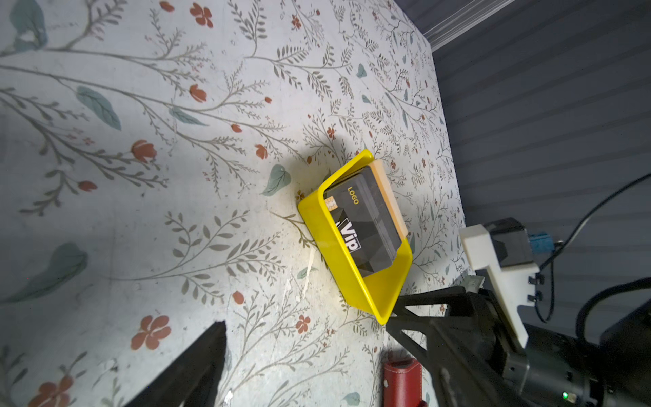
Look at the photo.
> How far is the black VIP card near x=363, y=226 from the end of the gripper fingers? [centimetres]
12.1
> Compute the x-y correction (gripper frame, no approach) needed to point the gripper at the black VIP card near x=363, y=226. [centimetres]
right 3.6, down 2.1
